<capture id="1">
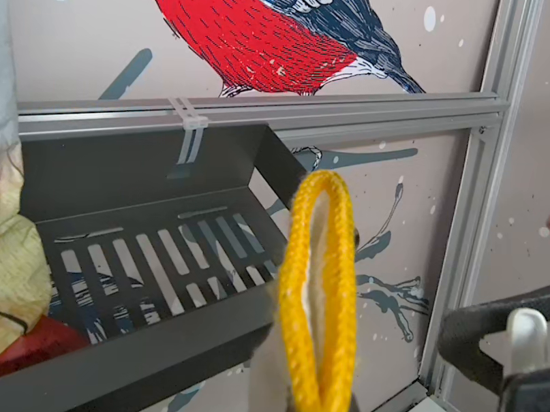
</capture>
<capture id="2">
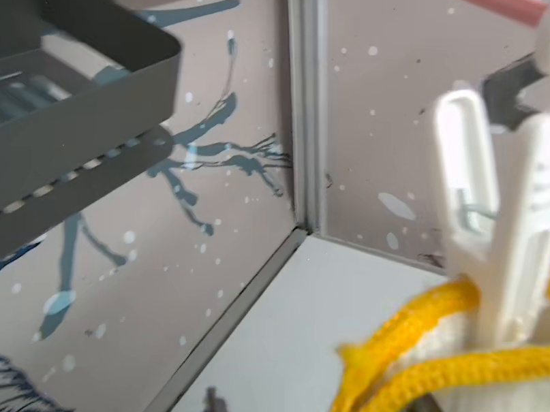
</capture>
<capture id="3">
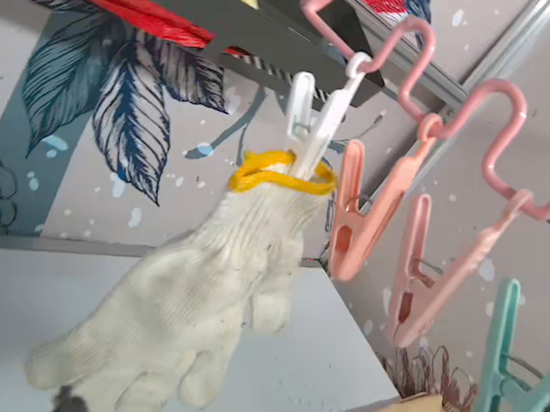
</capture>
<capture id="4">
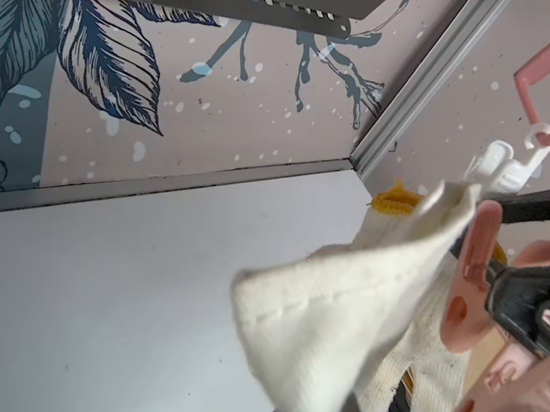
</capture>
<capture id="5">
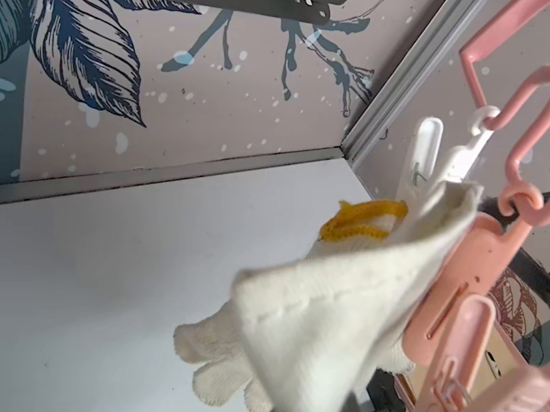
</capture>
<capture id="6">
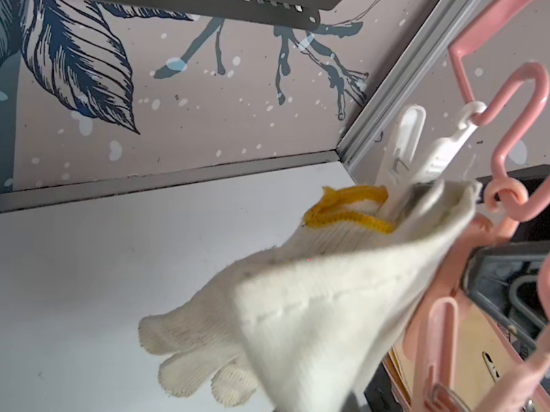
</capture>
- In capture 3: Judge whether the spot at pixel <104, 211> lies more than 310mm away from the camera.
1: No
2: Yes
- 2: Yes
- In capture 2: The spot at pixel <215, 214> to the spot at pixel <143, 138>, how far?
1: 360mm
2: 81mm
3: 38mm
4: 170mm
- 1: 360mm
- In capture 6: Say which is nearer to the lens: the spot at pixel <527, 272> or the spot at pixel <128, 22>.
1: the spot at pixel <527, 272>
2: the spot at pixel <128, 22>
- 1: the spot at pixel <527, 272>
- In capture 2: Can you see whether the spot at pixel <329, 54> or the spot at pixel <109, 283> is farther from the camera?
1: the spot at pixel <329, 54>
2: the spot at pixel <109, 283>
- 1: the spot at pixel <329, 54>
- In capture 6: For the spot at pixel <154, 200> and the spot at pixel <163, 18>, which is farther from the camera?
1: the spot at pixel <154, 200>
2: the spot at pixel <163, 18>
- 1: the spot at pixel <154, 200>
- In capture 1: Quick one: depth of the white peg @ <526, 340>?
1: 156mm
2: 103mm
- 1: 156mm
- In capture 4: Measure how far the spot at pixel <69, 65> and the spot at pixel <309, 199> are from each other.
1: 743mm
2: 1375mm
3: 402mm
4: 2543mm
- 3: 402mm
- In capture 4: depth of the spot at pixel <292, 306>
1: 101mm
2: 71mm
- 2: 71mm
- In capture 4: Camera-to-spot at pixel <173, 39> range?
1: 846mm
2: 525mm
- 2: 525mm
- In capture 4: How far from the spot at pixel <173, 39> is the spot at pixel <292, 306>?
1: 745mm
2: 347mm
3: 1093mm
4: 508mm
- 4: 508mm
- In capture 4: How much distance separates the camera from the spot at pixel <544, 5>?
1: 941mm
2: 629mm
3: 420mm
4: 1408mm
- 2: 629mm
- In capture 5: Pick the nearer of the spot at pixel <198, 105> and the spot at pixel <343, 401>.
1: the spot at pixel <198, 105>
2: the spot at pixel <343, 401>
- 2: the spot at pixel <343, 401>
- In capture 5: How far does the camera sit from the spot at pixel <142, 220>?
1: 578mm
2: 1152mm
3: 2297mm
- 1: 578mm
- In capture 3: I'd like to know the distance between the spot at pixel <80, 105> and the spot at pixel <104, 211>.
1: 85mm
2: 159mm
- 2: 159mm
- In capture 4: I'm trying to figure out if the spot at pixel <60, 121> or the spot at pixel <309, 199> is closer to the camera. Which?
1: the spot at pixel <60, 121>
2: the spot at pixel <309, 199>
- 1: the spot at pixel <60, 121>
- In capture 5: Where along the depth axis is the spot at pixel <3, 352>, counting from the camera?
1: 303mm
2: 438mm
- 2: 438mm
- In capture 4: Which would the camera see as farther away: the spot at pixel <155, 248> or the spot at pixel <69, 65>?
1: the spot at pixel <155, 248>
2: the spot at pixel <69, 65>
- 1: the spot at pixel <155, 248>
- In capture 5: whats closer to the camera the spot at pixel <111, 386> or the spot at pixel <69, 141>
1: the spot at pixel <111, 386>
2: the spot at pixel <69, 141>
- 1: the spot at pixel <111, 386>
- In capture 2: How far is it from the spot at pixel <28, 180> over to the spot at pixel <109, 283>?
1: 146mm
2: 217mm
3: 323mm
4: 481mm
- 3: 323mm
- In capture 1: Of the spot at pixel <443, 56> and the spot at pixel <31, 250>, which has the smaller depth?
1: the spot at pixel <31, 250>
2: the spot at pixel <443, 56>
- 1: the spot at pixel <31, 250>
